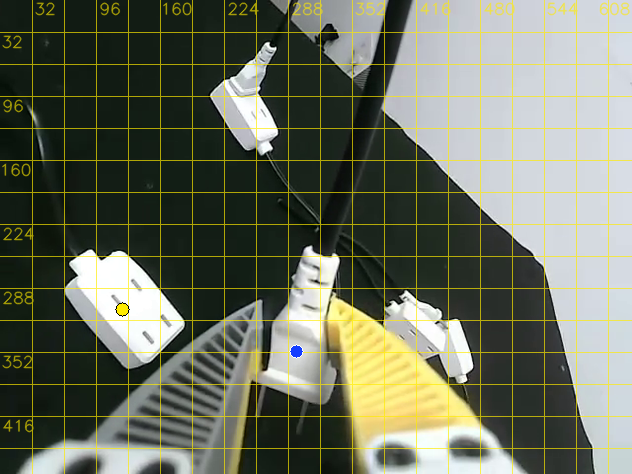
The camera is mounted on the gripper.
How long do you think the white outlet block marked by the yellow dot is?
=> The maximum extent of the white outlet block marked by the yellow dot is roughly 5.9 centimeters.
